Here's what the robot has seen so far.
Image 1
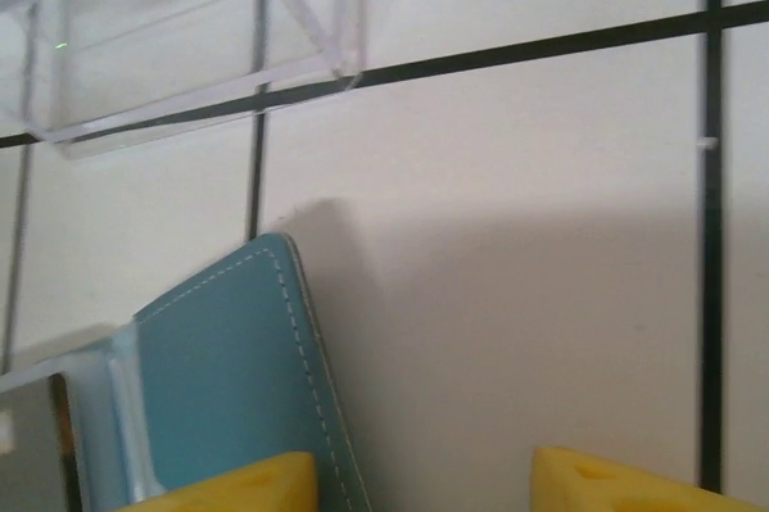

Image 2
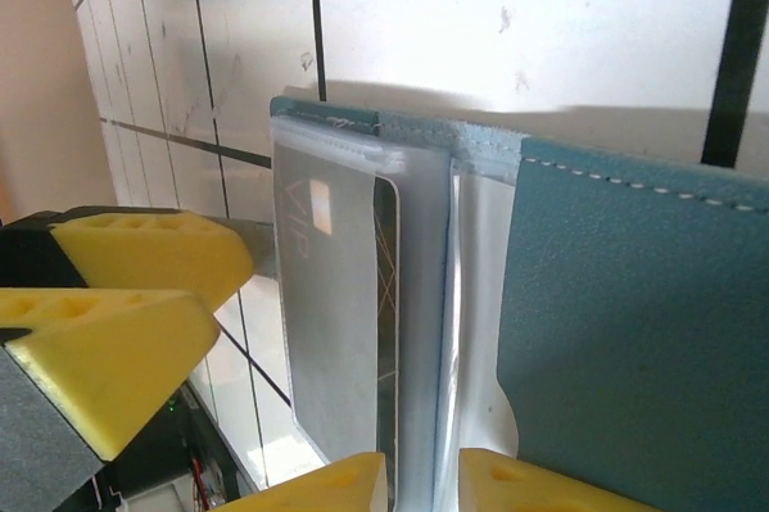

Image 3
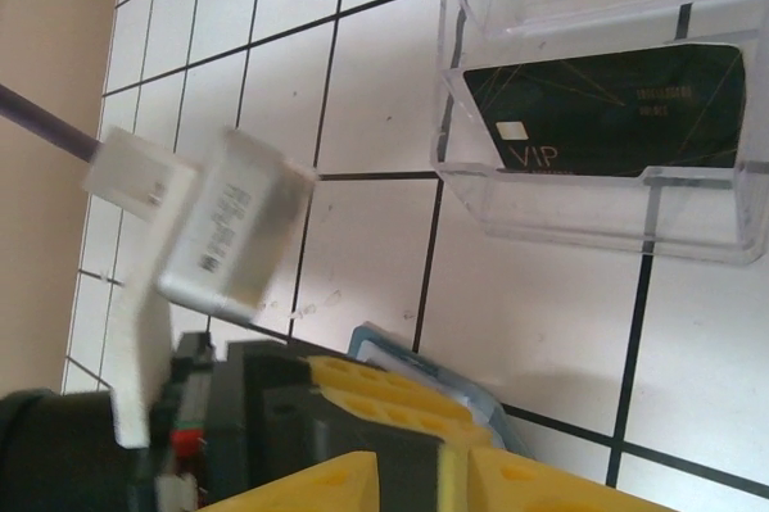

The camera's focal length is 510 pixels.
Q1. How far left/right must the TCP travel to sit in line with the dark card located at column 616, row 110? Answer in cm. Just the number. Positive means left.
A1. -6.0

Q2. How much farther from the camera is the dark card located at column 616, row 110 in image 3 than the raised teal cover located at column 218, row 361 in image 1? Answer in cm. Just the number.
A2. 4.2

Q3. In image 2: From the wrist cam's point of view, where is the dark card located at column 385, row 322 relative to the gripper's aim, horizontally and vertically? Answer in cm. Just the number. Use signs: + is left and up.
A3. [+0.7, +2.3]

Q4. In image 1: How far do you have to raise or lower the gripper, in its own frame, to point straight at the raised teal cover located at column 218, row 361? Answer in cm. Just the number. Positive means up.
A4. +1.0

